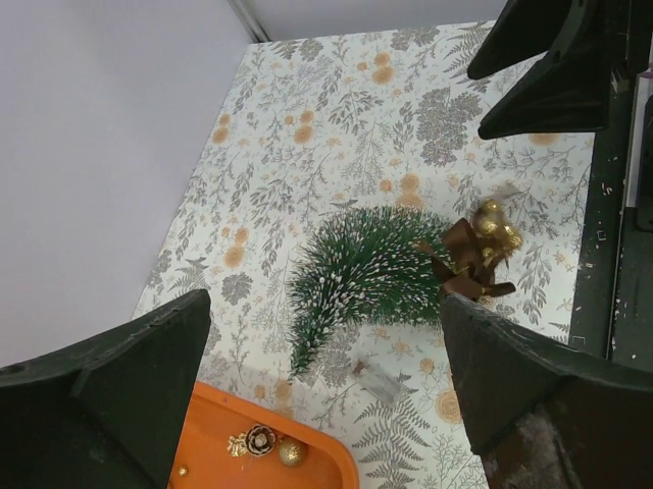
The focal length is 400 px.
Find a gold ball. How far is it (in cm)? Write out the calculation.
Pixel: (293, 450)
Opposite edges: (279, 446), (303, 459)
Size in the image = √((303 − 279)² + (459 − 446)²) = 27 px
Real size ≈ 3.5 cm
Distance from the camera = focal length × real size / size in the image = 400 × 3.5 / 27 = 51.9 cm
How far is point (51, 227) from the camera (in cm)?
59.4
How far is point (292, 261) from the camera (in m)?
0.658
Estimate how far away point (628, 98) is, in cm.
55.1
